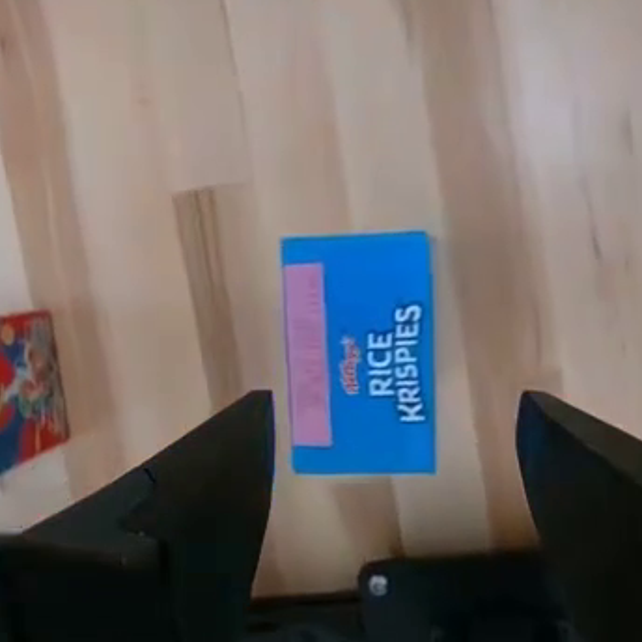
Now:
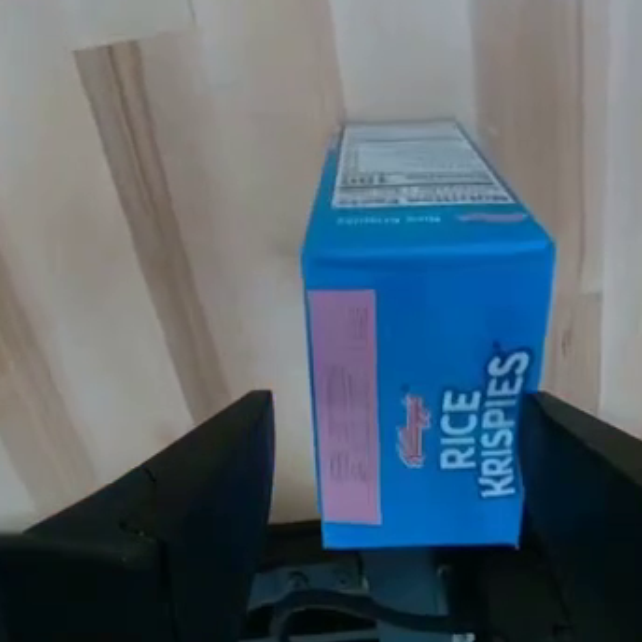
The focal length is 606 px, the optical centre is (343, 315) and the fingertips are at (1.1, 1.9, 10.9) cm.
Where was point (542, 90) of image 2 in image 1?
[492, 222]
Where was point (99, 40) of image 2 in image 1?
[190, 187]
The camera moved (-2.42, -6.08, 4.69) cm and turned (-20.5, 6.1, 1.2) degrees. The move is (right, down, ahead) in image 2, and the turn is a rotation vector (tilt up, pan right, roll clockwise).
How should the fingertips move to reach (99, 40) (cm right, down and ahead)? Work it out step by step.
Same point in image 1: (190, 187)
Lens distortion: small
Without the rotation = (190, 187) rotated by (20.5, -6.1, -1.2) degrees = (81, -76)
Parallax in y = -76 - 40 = -116 px
Pixels from centre = -76 - 315 = -391 px
Depth = (focal length · move down - pixels from centre · move ahead) / parallax = (606 · (-6.08) - (-391) · 4.69) / (-116) = (-3684.48 - (-1833.79)) / (-116) = -1850.69 / (-116) = 16.0 cm
Right of the camera = (x - centre x) · depth / focal length = (99 - 343) · 16.0 / 606 = -6.4 cm
Down from the camera = (y - centre y) · depth / focal length = (40 - 315) · 16.0 / 606 = -7.3 cm
Offset = (right, down, depth) - fingertips = (-6.4, -7.3, 16.0) - (1.1, 1.9, 10.9) = (-7.5, -9.2, 5.1) cm
If I closed now, would that point be between the fingertips? no
